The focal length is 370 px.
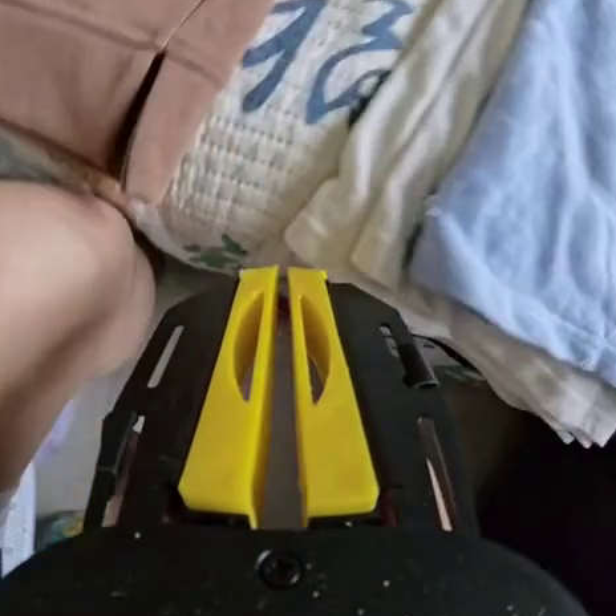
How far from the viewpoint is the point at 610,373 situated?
17.2 cm

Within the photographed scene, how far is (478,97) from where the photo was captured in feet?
0.47

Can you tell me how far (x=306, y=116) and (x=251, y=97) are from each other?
2.6 cm

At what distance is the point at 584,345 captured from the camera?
0.544 ft

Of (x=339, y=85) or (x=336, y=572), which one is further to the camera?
(x=339, y=85)

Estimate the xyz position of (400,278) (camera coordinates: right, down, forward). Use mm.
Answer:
(43, -14, 170)

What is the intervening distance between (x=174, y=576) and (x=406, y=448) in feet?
0.15

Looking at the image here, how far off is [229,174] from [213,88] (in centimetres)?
4.1

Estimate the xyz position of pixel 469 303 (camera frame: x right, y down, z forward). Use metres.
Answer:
(0.065, -0.001, 0.143)

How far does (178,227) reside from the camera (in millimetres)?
195

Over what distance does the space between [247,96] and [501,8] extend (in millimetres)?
144

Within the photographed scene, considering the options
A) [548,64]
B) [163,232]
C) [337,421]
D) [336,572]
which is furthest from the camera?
[163,232]

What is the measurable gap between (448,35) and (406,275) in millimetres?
120

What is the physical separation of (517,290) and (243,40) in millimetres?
165

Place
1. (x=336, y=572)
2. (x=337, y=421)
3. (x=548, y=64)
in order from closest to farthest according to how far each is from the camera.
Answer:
(x=336, y=572) < (x=337, y=421) < (x=548, y=64)

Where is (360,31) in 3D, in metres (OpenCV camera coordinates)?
(0.026, -0.129, 0.144)

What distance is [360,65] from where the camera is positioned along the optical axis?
0.15 m

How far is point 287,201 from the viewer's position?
0.17 metres

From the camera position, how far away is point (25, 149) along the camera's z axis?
0.16 meters

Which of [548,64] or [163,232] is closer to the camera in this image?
[548,64]

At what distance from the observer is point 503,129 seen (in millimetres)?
133

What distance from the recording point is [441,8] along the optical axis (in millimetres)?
144

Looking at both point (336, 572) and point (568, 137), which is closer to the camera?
point (336, 572)
